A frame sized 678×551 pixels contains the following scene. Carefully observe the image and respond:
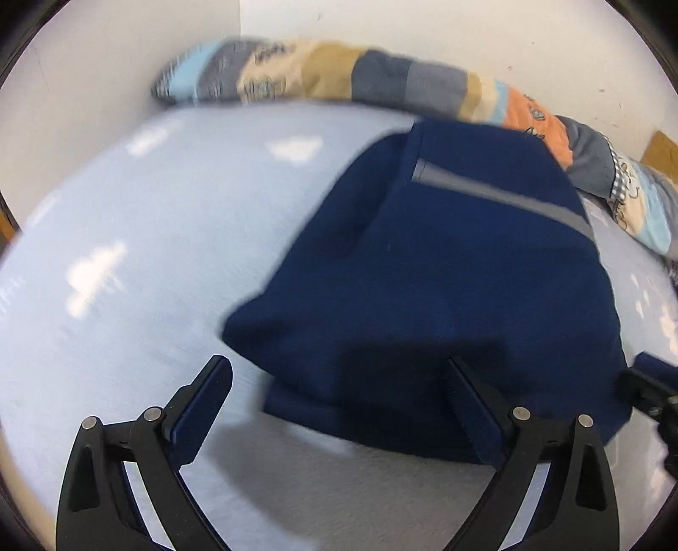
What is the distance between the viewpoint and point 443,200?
0.498 feet

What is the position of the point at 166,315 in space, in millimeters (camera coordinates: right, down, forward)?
(-126, 22, 166)

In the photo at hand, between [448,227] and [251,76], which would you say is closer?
[448,227]

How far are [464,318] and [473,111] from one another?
47.9 centimetres

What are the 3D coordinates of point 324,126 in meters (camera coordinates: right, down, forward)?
(-0.019, -0.263, 0.377)

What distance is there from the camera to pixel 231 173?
283 mm

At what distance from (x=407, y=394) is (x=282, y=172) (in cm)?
26.8

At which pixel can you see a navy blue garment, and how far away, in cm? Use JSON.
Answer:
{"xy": [445, 276], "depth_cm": 12.2}

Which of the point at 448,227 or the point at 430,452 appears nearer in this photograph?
the point at 430,452

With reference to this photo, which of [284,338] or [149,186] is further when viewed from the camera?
[149,186]

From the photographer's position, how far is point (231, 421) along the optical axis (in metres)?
0.13

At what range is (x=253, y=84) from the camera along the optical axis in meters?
0.44

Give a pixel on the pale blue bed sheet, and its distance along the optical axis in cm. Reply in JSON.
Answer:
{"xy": [148, 237], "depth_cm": 21.7}

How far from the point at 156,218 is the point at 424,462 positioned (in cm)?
32.3

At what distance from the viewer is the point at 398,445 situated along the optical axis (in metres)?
0.11

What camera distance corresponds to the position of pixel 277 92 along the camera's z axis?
1.491 ft

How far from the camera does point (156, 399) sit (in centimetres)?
13.0

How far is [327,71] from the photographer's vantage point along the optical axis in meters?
0.40

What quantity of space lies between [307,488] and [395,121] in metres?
0.53
